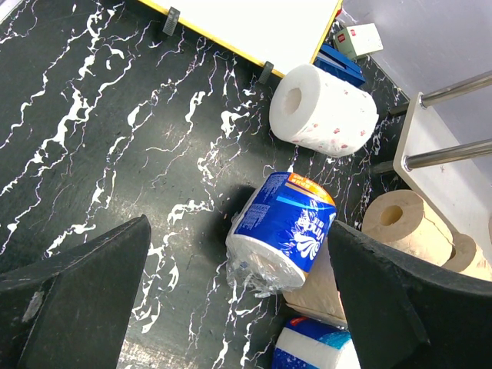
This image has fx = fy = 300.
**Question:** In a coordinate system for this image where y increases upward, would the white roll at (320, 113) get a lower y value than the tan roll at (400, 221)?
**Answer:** no

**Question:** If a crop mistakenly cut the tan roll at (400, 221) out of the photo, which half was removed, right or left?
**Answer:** right

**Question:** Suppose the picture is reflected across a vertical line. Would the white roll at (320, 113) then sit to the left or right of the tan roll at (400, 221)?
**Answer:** right

